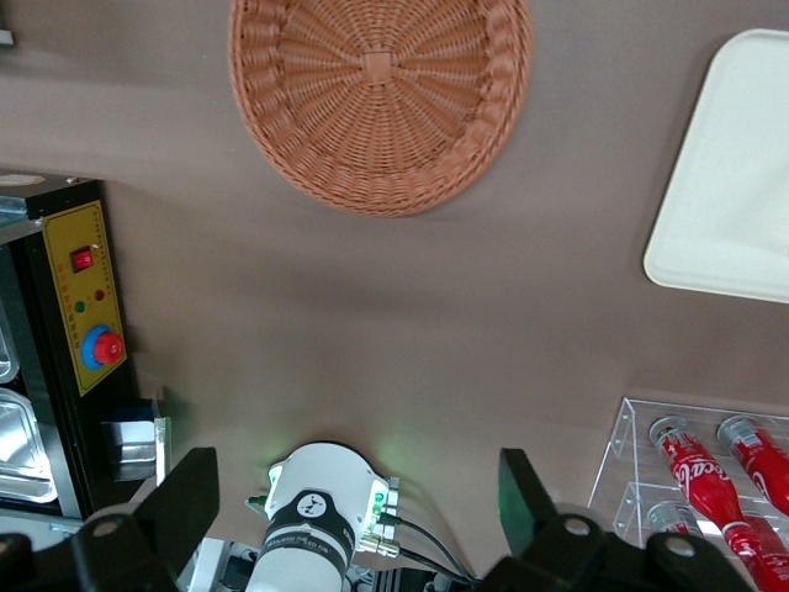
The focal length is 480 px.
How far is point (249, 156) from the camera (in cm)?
56.4
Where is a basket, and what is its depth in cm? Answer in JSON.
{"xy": [382, 104], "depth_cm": 52.0}
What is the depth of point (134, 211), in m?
0.61
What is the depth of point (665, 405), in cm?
63.6
